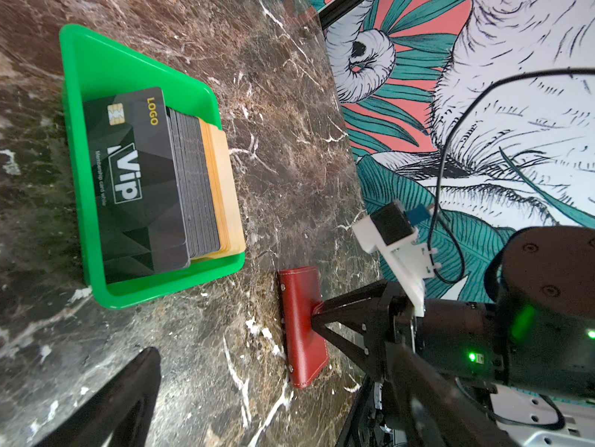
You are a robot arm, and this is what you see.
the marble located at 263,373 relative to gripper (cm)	left 0.7, down 13.4, forward 8.3
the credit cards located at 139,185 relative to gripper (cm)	left 7.3, up 3.9, forward 7.2
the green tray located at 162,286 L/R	left
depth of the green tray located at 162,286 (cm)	13.3
